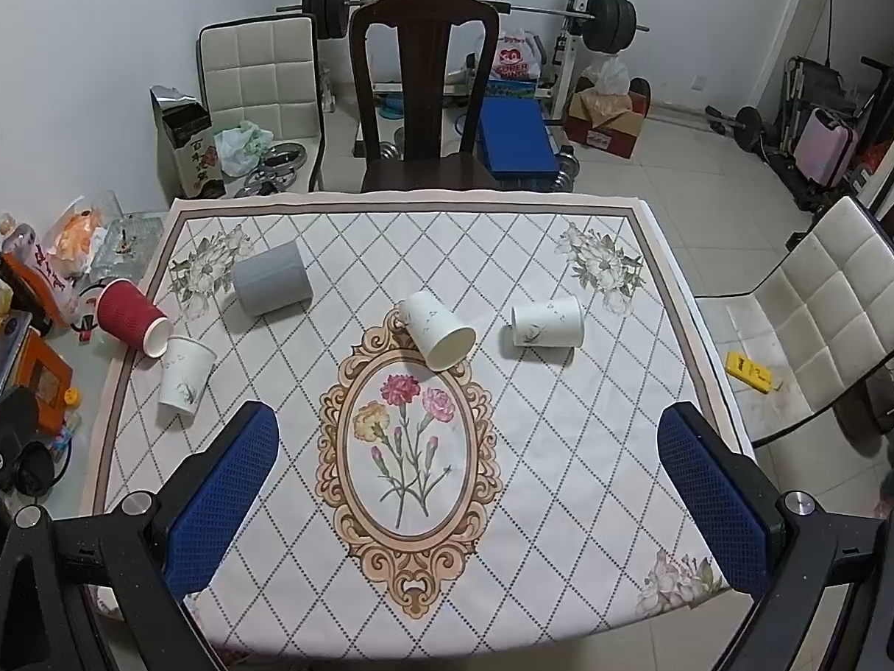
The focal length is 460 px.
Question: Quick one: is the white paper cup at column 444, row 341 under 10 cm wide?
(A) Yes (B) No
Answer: (A) Yes

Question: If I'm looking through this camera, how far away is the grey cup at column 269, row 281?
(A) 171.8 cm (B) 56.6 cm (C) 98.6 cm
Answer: (B) 56.6 cm

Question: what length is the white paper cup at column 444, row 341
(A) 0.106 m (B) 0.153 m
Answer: (A) 0.106 m

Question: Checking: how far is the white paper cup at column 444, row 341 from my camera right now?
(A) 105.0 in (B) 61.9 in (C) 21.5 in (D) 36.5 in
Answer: (C) 21.5 in

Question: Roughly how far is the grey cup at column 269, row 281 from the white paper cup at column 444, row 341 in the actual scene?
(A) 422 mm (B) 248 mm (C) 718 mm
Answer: (B) 248 mm

